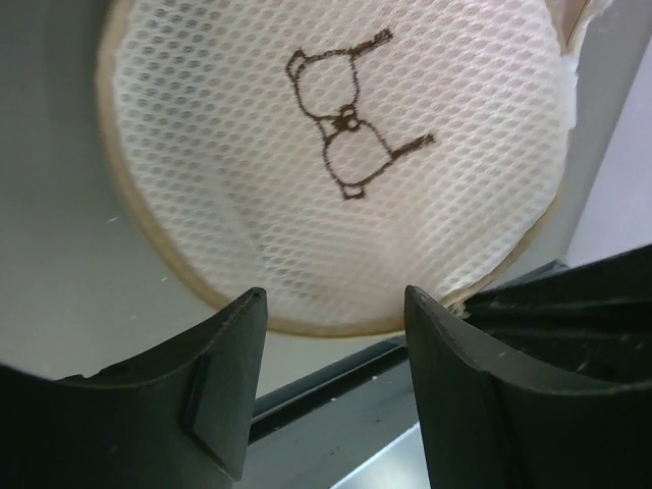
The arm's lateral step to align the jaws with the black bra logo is 0.4 cm to the right.
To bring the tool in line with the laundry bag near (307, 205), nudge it left.
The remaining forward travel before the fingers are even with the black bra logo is 4.7 cm.
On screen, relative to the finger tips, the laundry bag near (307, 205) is higher.
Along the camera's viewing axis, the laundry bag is 15.1 cm out.
